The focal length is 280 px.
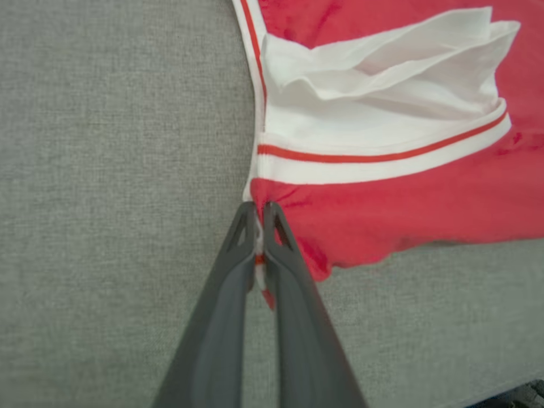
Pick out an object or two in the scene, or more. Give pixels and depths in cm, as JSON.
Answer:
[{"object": "garment", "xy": [399, 192], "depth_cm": 14.9}]

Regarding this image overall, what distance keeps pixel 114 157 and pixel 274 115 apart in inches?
2.97

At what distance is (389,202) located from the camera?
0.147 metres

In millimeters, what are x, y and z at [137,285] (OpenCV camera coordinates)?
(-56, 34, 111)

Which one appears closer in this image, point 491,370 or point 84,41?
point 84,41

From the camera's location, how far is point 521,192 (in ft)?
0.546

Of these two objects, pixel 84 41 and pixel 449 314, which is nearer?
pixel 84 41

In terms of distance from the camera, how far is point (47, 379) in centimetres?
9.8

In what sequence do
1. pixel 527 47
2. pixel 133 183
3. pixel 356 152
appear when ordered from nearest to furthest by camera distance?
pixel 133 183 < pixel 356 152 < pixel 527 47

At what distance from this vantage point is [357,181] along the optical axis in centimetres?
14.0

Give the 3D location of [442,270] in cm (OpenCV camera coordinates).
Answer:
(9.0, 3.5, 15.1)

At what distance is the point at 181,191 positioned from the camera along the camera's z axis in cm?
12.2

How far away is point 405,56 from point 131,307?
0.175 metres

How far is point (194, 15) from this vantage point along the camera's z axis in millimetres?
143

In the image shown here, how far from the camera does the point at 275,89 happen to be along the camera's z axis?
12.6cm

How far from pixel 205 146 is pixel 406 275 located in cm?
11.9

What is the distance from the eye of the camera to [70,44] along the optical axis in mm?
122
